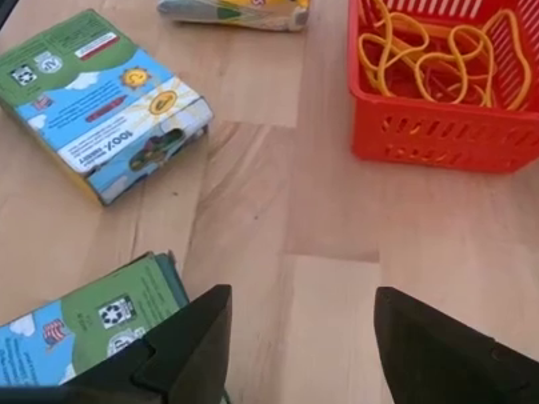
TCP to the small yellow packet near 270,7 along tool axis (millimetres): 202
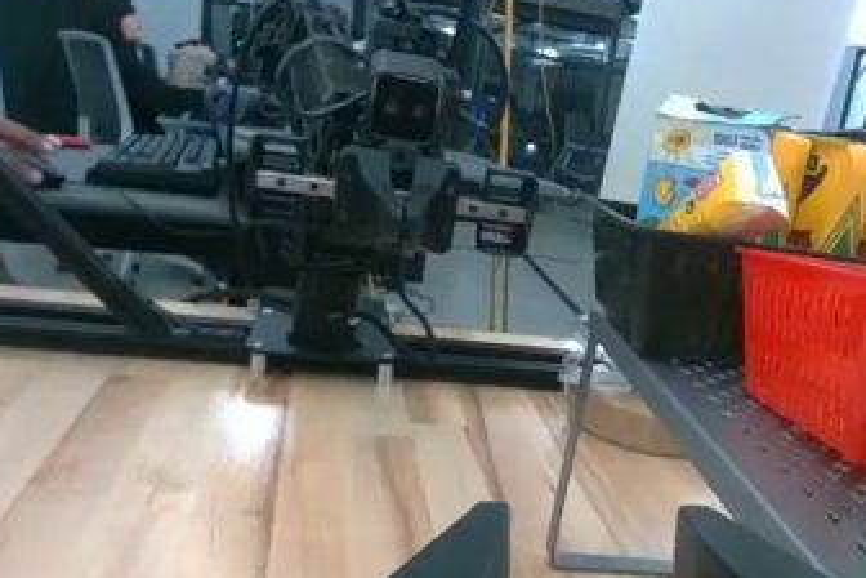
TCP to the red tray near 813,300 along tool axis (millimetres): 182
